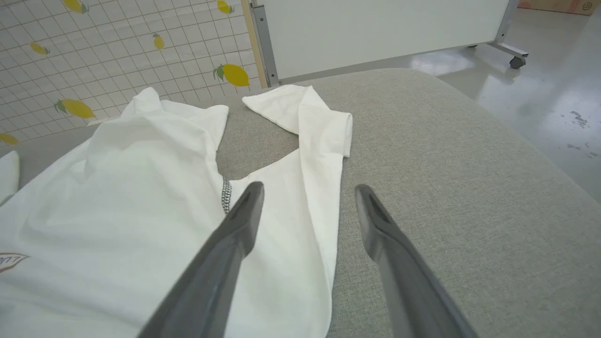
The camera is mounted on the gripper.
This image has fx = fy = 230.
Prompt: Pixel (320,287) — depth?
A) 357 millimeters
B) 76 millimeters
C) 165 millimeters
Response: C

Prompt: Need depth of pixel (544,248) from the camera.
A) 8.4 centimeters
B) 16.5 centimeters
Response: B

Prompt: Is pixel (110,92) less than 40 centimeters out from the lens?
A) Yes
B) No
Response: B

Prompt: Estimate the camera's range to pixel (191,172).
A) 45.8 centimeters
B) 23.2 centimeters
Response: B

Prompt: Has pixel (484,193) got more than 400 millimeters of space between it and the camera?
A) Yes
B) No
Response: B

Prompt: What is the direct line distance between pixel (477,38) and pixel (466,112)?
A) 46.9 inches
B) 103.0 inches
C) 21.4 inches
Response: A

